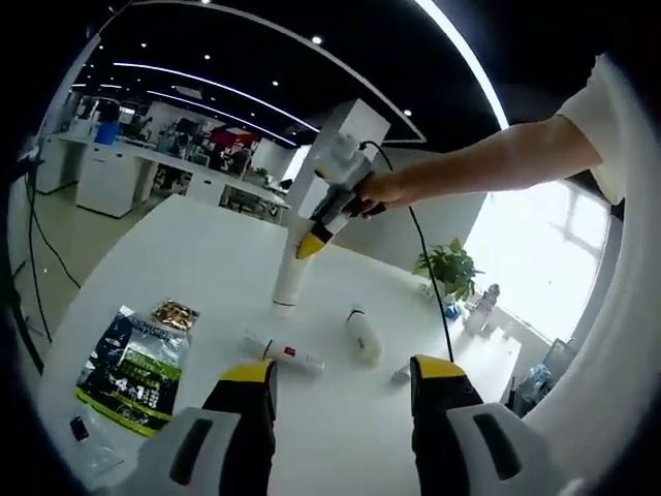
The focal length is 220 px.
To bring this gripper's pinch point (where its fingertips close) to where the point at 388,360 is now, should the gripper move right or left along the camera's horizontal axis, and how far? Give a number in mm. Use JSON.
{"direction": "right", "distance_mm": 101}

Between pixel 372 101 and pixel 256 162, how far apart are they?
11.640 ft

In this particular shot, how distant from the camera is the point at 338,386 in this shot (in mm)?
282

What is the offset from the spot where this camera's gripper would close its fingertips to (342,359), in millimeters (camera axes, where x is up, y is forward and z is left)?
(-118, 228, -6)

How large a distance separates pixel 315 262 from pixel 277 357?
0.567 metres

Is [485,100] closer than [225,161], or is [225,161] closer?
[485,100]

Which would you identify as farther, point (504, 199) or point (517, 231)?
point (504, 199)

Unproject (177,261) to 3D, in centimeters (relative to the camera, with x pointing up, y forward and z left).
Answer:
(-0.1, 35.7, 33.6)

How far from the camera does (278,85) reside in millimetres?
2983

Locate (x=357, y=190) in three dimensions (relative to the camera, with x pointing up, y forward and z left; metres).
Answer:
(0.110, 0.325, -0.027)

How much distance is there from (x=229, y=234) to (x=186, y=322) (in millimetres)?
475

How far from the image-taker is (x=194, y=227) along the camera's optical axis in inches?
21.79

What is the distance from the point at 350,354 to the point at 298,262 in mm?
190

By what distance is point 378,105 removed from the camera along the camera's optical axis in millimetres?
2619

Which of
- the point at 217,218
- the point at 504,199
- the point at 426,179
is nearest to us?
the point at 426,179

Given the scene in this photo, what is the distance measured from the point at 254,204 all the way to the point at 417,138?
2.928 metres

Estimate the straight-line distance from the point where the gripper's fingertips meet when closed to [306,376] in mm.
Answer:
192

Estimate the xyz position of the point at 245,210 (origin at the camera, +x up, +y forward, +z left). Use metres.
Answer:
(0.862, 3.359, 1.601)

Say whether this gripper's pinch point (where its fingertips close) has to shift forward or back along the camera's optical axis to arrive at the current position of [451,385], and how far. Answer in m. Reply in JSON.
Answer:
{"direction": "back", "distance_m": 0.051}

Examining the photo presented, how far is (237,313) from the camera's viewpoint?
1.080 feet

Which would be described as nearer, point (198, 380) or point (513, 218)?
point (198, 380)

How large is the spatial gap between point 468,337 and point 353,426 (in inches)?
31.87

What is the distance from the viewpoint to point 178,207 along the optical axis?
2.074 feet

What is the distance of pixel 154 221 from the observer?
44.0 cm

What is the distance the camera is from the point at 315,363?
277 mm

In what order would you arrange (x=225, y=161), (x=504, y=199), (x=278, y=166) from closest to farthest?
(x=504, y=199) < (x=225, y=161) < (x=278, y=166)

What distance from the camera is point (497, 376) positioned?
516mm
